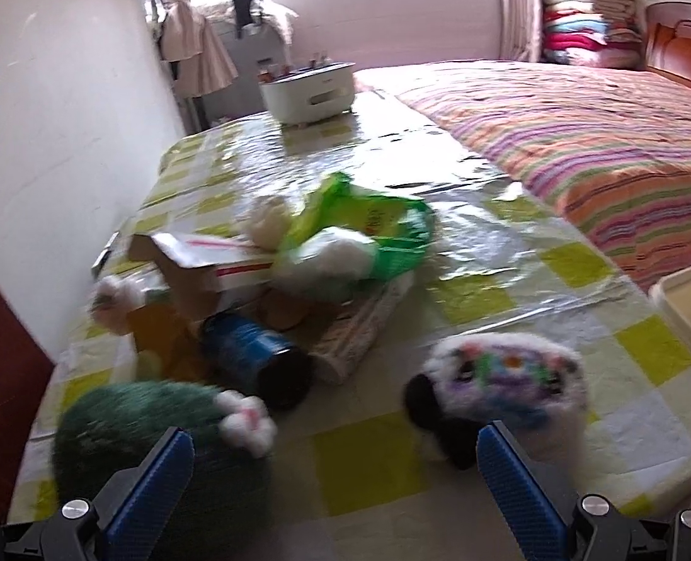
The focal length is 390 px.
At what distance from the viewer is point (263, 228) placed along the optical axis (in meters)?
0.299

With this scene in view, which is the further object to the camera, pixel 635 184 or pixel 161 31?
pixel 161 31

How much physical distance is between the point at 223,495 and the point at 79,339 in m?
0.304

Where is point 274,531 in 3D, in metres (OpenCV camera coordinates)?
(-0.037, 0.130, 0.169)

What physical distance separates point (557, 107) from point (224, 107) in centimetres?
190.8

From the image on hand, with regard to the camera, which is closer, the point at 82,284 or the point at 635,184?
the point at 635,184

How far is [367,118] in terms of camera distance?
78.5 centimetres

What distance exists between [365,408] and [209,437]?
0.360 feet

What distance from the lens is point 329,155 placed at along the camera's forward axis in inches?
24.36

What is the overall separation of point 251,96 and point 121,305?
2147 millimetres

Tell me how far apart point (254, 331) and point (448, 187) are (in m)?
0.320

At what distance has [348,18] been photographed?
2.289m

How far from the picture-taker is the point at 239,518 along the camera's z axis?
0.144 metres

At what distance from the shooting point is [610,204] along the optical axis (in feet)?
1.385

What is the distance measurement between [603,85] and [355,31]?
1872 mm

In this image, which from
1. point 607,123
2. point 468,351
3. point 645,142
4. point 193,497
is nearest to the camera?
point 193,497

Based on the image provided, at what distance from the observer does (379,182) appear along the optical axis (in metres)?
0.495

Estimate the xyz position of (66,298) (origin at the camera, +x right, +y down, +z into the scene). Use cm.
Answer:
(-52.8, 2.1, 59.5)

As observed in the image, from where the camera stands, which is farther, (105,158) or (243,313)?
(105,158)

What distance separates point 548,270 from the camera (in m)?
0.302

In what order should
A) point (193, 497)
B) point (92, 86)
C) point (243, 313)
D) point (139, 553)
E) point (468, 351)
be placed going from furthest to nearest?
point (92, 86) → point (243, 313) → point (468, 351) → point (193, 497) → point (139, 553)

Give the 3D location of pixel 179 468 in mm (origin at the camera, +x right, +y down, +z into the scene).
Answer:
(-49, 55, 97)

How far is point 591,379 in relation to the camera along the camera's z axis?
8.25 inches
